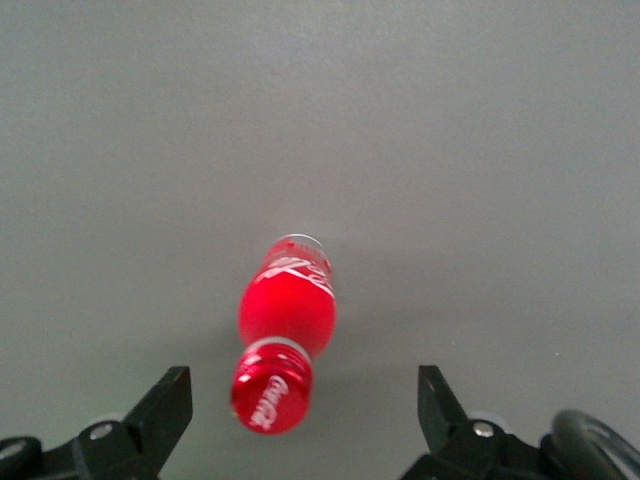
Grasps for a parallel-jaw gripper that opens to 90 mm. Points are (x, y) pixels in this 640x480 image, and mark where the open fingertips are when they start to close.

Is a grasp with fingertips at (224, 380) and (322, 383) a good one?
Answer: Yes

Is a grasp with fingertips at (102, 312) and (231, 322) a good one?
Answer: No

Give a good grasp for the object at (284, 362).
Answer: [[214, 346], [337, 363]]

